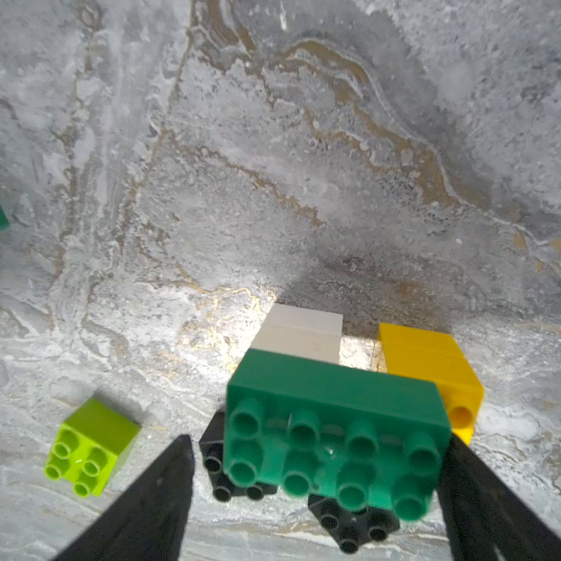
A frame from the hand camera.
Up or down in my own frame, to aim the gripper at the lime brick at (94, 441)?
down
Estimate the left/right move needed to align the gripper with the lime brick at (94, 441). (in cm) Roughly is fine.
11cm to the left
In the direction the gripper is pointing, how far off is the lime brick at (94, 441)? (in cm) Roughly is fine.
around 4cm
